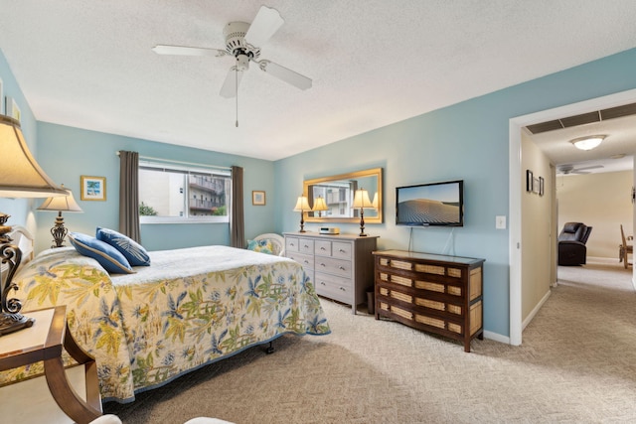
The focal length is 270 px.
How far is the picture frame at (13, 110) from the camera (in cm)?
219.5
